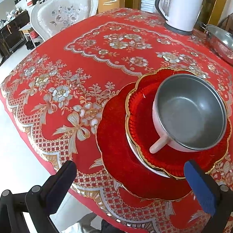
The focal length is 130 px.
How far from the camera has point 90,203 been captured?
0.587ft

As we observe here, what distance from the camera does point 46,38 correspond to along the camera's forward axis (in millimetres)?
699

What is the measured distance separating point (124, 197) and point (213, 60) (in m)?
0.514

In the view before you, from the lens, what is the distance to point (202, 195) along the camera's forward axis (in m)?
0.061

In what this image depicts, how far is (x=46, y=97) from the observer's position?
0.945ft

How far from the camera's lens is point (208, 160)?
13.3cm

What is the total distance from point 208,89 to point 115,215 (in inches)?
9.67

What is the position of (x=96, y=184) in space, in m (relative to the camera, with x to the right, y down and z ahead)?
(-0.036, 0.113, 0.194)

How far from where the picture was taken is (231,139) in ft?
0.679

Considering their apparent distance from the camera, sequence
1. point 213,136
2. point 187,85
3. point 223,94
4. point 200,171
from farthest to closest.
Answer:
point 223,94 > point 187,85 > point 213,136 > point 200,171

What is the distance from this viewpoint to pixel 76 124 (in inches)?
9.76

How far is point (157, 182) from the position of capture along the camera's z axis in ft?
0.480

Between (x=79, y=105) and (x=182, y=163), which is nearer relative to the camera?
(x=182, y=163)

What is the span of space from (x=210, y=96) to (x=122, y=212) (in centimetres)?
22.8

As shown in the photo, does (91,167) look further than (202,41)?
No

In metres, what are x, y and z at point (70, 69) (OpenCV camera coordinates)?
(-0.132, -0.132, 0.327)

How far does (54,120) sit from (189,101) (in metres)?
0.262
